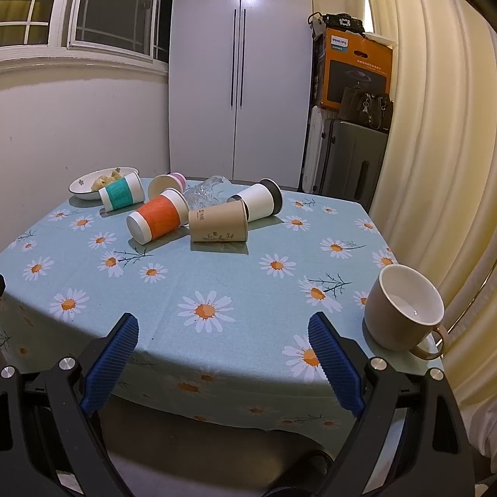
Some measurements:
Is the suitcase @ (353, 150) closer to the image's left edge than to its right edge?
No.
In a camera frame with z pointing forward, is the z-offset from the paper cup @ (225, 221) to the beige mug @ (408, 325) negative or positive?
Negative.
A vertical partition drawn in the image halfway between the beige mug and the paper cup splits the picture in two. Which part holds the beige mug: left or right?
Right.
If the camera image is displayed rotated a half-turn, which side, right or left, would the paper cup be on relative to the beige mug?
Right.
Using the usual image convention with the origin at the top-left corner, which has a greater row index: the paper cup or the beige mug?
The beige mug.
